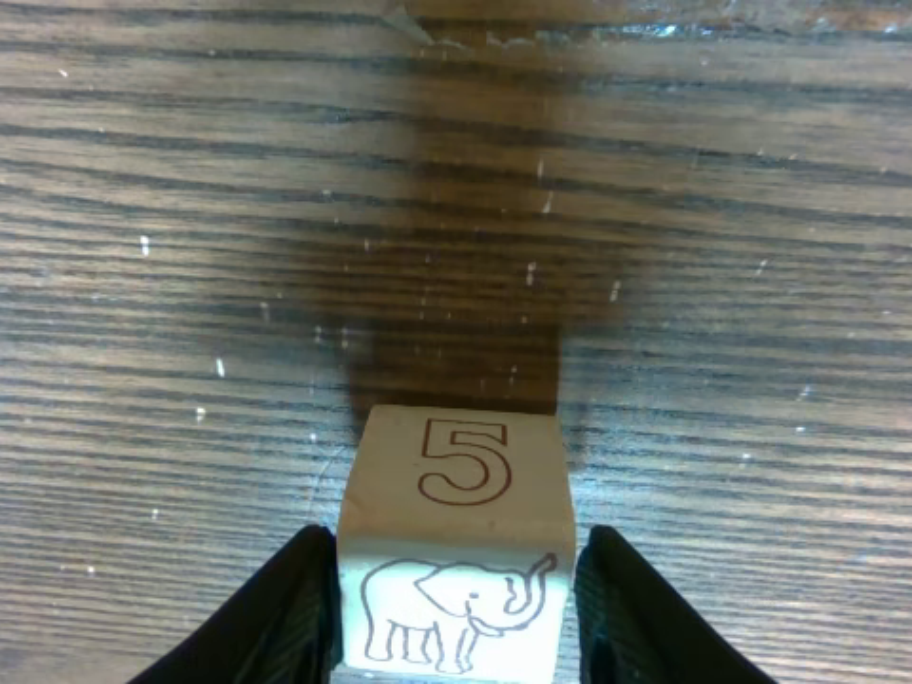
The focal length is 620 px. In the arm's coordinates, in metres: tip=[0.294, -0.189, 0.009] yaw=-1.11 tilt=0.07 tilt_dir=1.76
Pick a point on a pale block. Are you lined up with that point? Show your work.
Pale block: at (455, 515)
Going straight down, the gripper lands at: (436, 562)
Error right in the image ≈ 0.003 m
Error up in the image ≈ 0.017 m
Image right, in the arm's axes = (cos(yaw), sin(yaw)) = (cos(-1.11), sin(-1.11)) = (0.445, -0.896)
Image up, in the arm's axes = (-sin(yaw), cos(yaw)) = (0.896, 0.445)
Move = error right × image right + error up × image up = 0.003 × (0.445, -0.896) + 0.017 × (0.896, 0.445) = (0.017, 0.005) m
Target = tip + move = (0.294, -0.189) + (0.017, 0.005) = (0.311, -0.184) m
Distance to move = √(0.017² + 0.005²) = 0.018 m
Lined up (within 0.02 m)? 0.018 < 0.02, so yes
